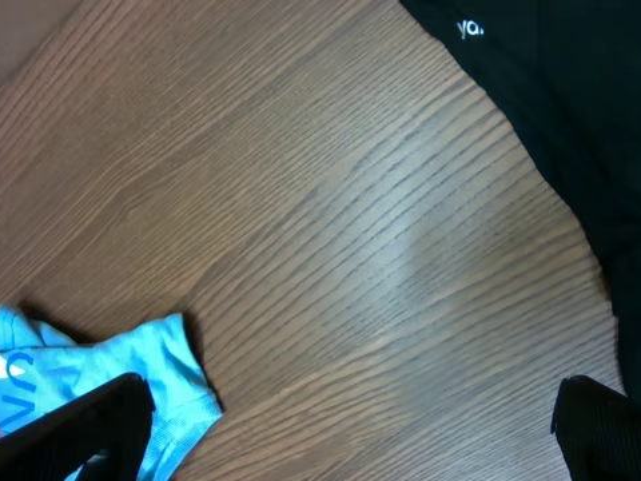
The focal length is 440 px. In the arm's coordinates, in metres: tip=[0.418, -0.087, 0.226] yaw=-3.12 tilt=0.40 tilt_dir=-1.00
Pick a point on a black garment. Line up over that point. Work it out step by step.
Black garment: at (633, 84)
Where the gripper would land: (422, 257)
Gap right in the image ~ 0.127 m
Gap up in the image ~ 0.112 m
Image right, in the arm's axes = (cos(yaw), sin(yaw)) = (cos(-3.12), sin(-3.12)) = (-1.000, -0.022)
Image up, in the arm's axes = (-sin(yaw), cos(yaw)) = (0.022, -1.000)
Move = gap right * image right + gap up * image up = 0.127 * (-1.000, -0.022) + 0.112 * (0.022, -1.000) = (-0.125, -0.115) m
Goal = tip + move = (0.418, -0.087) + (-0.125, -0.115) = (0.293, -0.202) m
Length of the move = sqrt((-0.125)**2 + (-0.115)**2) = 0.170 m
Lined up before the move (within 0.02 m)? 0.170 >= 0.02, so no
